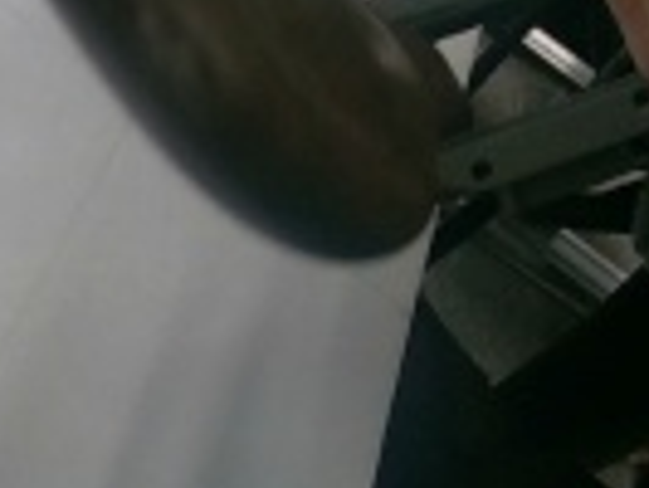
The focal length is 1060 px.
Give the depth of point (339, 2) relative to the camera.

13.4 cm

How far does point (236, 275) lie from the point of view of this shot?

30.9 cm

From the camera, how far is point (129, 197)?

29.5 cm

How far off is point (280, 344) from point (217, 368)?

2.5 cm

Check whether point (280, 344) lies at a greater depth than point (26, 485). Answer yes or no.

yes

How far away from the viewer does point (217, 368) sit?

29.0 cm

